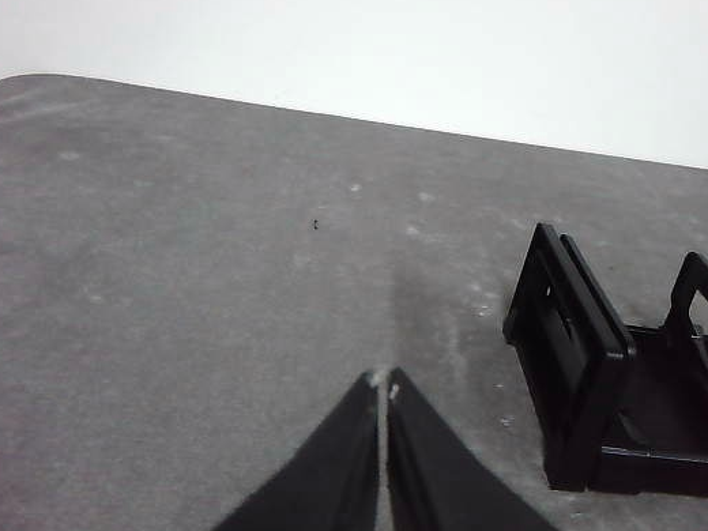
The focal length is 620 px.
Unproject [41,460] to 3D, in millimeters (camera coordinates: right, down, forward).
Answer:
(-129, 81, 267)

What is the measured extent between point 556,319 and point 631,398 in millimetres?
70

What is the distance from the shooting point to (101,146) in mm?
558

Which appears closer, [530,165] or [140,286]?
[140,286]

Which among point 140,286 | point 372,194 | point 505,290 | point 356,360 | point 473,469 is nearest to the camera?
point 473,469

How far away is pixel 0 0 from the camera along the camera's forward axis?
68.3 centimetres

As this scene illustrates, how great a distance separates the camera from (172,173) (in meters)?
0.527

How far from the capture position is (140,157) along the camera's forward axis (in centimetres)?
54.7

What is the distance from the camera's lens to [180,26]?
2.252 feet

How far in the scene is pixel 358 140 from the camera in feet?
2.147

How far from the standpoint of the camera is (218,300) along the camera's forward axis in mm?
379

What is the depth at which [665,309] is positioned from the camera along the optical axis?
1.435 feet

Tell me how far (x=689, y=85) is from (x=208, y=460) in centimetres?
67.2

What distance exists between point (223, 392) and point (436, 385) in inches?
4.35

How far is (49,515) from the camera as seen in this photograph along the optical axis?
246 millimetres

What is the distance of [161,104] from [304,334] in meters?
0.419

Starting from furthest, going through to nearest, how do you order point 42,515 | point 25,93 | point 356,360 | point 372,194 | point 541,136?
point 541,136
point 25,93
point 372,194
point 356,360
point 42,515

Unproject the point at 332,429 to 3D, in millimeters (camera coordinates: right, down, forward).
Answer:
(-3, 26, 98)

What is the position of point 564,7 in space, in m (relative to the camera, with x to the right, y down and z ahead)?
(0.228, -0.280, 0.652)

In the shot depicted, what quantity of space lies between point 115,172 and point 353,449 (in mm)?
477

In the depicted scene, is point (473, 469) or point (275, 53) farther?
point (275, 53)

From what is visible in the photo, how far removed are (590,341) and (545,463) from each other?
7.2cm

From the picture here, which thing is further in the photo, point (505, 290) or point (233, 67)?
point (233, 67)
